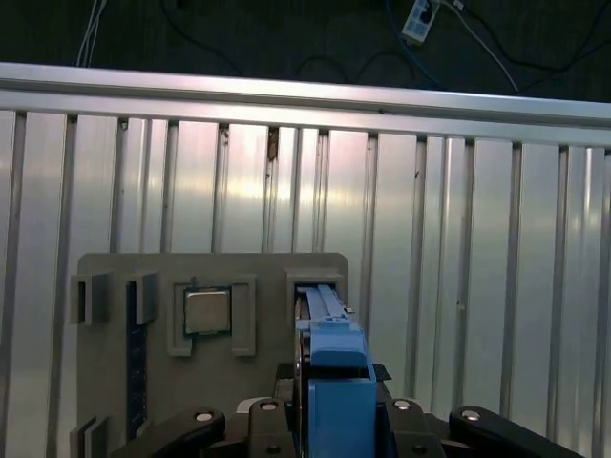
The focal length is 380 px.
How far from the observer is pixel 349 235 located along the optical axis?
30.3 centimetres

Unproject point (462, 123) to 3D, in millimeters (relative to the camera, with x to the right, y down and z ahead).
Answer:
(129, -91, 307)

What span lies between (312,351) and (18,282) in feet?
0.93

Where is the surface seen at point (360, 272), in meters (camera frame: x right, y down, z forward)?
(0.045, 0.030, 0.302)

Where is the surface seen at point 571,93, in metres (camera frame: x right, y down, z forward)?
(0.846, -0.449, 1.183)

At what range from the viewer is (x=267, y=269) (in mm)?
291

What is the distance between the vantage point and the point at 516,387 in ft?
1.00

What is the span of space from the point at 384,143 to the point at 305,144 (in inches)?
2.50

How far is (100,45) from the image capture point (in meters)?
1.13

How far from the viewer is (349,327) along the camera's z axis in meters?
0.14

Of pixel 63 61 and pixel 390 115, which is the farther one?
pixel 63 61

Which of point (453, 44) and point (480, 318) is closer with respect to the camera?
point (480, 318)

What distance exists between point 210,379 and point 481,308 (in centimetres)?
22.2

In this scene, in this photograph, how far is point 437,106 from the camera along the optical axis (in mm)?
306

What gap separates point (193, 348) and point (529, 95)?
1.30m

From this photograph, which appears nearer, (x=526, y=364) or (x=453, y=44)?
(x=526, y=364)

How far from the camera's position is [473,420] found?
0.11m

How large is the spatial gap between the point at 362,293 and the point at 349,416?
18.9cm

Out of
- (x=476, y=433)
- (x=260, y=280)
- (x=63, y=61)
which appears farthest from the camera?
(x=63, y=61)

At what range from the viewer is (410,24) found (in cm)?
113.6

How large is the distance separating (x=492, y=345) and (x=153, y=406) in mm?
272

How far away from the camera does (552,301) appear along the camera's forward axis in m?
0.31

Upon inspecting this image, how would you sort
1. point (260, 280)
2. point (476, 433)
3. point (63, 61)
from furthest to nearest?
point (63, 61) > point (260, 280) > point (476, 433)
